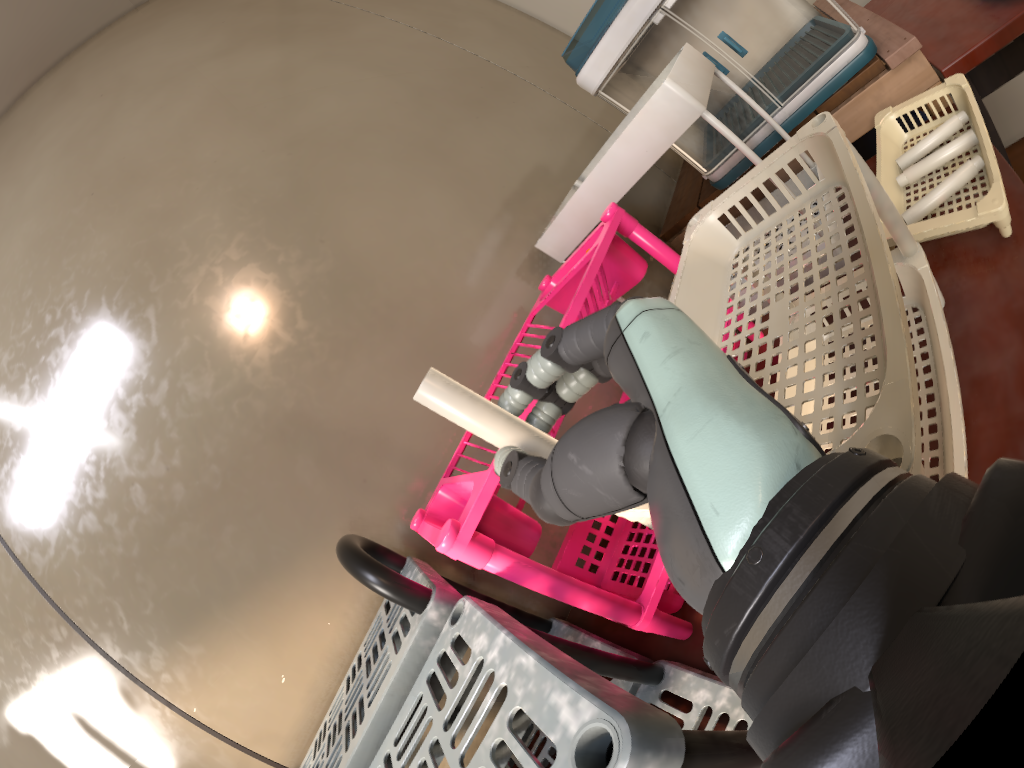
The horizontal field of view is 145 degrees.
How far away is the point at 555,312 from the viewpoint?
63.7cm

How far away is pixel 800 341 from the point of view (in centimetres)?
18.0

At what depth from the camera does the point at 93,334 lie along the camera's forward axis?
369 mm

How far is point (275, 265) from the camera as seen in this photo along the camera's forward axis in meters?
0.500

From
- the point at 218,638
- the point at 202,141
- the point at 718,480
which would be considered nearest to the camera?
the point at 718,480

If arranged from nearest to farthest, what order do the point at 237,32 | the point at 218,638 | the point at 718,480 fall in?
1. the point at 718,480
2. the point at 218,638
3. the point at 237,32

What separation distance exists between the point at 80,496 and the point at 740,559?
70.4 cm

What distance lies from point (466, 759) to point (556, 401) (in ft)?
1.931

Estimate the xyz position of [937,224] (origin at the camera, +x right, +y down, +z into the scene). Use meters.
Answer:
(0.387, -0.145, 0.199)

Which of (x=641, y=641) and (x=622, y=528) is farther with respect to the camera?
(x=622, y=528)

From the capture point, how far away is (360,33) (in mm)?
669

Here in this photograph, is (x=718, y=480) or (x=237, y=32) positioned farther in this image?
(x=237, y=32)

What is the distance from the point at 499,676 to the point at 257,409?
1.470 ft

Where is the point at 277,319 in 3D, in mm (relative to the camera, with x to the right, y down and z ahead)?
(-321, -88, 485)

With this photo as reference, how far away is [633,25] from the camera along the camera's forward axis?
15.42 inches

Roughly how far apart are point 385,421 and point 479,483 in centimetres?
25.9

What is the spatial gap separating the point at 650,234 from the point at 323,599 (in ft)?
1.932

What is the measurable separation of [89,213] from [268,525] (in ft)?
2.139

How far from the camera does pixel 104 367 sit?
0.370m

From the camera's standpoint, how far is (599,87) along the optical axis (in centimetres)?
50.1

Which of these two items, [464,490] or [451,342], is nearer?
[464,490]

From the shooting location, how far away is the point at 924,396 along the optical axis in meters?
0.184

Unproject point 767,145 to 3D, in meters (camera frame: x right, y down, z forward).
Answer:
(0.386, -0.360, 0.452)
